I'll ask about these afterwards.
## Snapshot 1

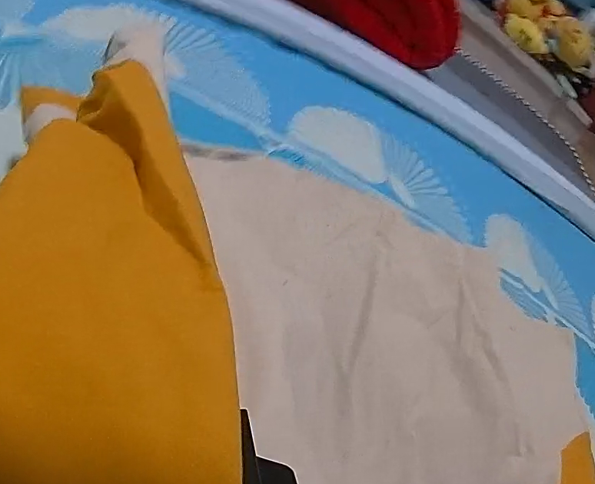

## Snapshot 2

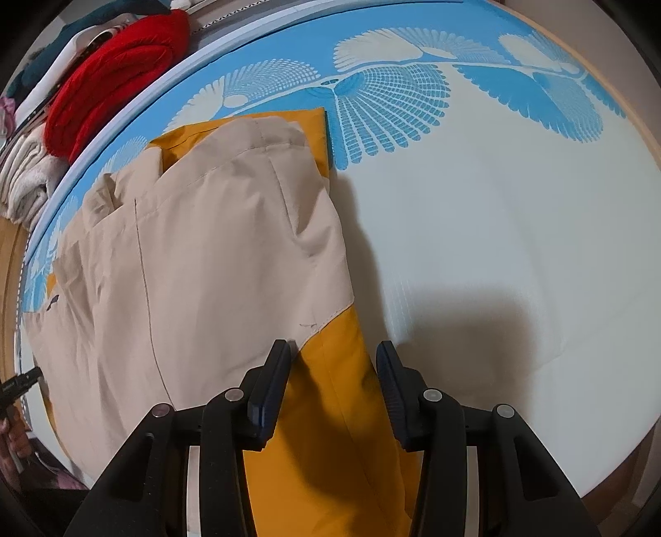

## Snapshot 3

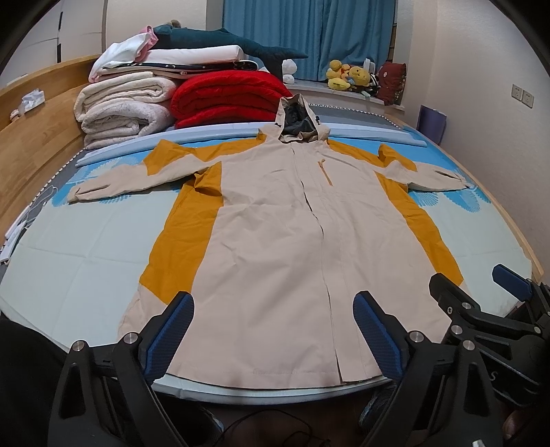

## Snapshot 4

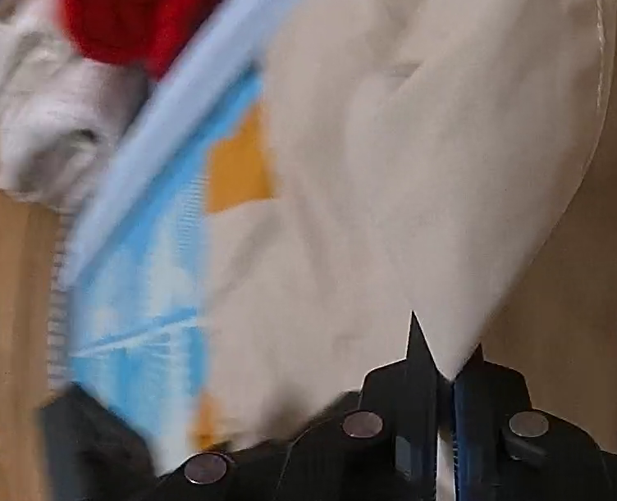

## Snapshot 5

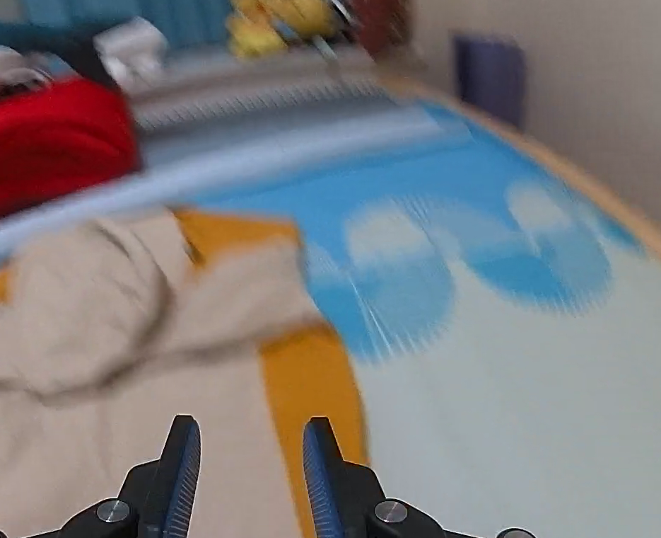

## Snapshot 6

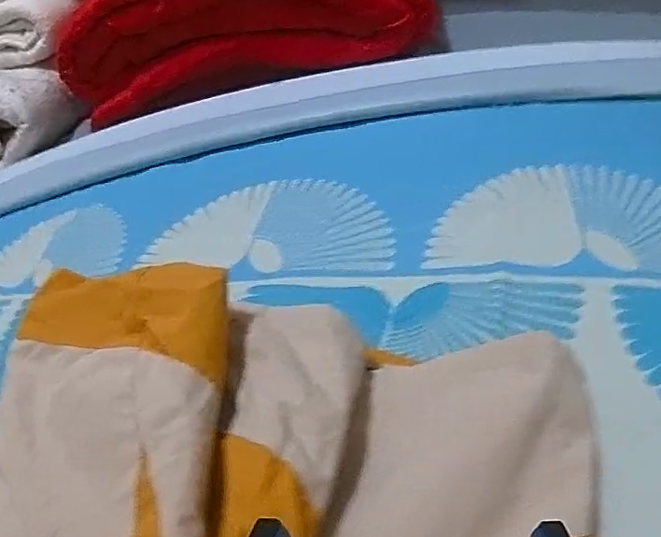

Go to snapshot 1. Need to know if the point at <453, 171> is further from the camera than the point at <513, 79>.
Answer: no
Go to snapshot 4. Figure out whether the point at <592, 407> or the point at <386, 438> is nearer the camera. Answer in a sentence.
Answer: Between the point at <386, 438> and the point at <592, 407>, the one that comes first in depth is the point at <386, 438>.
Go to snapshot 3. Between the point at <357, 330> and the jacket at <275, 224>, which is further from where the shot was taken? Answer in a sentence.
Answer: Out of the jacket at <275, 224> and the point at <357, 330>, the one further from the camera is the jacket at <275, 224>.
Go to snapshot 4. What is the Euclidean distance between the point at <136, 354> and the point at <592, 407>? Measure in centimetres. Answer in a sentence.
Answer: The actual distance between the point at <136, 354> and the point at <592, 407> is close to 56.9 centimetres.
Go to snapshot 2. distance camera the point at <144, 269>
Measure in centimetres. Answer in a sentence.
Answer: The distance from the camera to the point at <144, 269> is 15.1 centimetres.
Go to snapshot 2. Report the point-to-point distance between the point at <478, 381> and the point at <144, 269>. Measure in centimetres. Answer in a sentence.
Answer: The actual distance between the point at <478, 381> and the point at <144, 269> is close to 24.5 centimetres.
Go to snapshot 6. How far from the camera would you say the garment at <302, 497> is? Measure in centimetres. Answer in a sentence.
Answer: Measured from the camera, the garment at <302, 497> is 25.6 centimetres away.
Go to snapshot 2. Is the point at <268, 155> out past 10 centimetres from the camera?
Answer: yes
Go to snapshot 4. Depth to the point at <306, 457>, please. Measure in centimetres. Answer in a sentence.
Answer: The z-distance from the camera to the point at <306, 457> is 7.6 centimetres.
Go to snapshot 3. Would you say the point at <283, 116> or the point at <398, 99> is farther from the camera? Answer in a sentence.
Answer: Checking the point at <283, 116> against the point at <398, 99>, the farther from the camera turns out to be the point at <398, 99>.
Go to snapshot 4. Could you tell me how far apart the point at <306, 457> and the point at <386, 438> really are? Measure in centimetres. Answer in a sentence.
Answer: Going straight from the point at <306, 457> to the point at <386, 438> covers 1.4 centimetres.
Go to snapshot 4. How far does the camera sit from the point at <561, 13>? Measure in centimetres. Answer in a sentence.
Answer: The point at <561, 13> sits 10.2 centimetres from the camera.
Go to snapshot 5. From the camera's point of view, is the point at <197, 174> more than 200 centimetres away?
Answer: no
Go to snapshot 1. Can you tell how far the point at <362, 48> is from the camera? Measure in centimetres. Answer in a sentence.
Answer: The point at <362, 48> appears at a camera distance of 77.6 centimetres.
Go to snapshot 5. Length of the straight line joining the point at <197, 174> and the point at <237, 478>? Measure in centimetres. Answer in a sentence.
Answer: Between the point at <197, 174> and the point at <237, 478>, the distance is 68.8 centimetres.
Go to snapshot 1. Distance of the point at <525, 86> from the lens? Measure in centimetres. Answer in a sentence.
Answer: The camera is separated from the point at <525, 86> by 134.4 centimetres.
